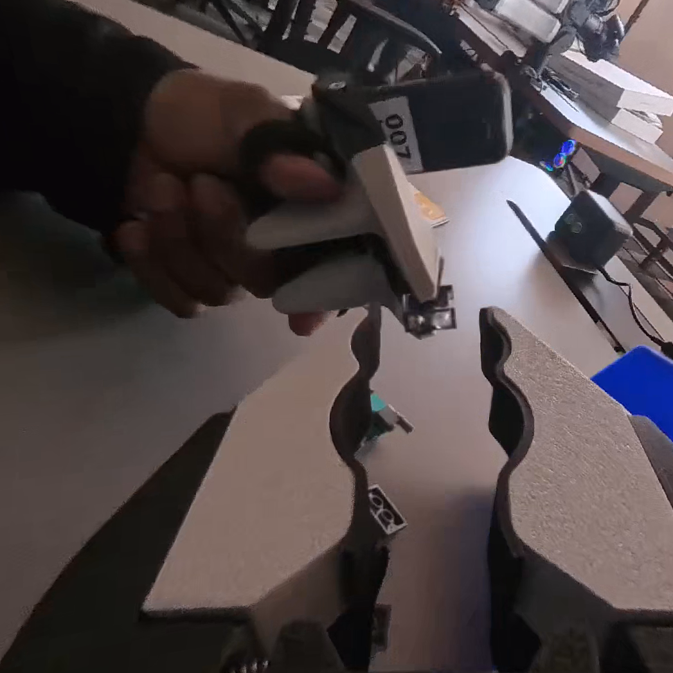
camera to the spot at (162, 440) distance pls
Tell me briefly.
228 mm, roughly.
camera to the spot at (282, 271) distance pls
Tell me briefly.
230 mm, roughly.
camera to the spot at (489, 271) distance pls
Tell me briefly.
458 mm, roughly.
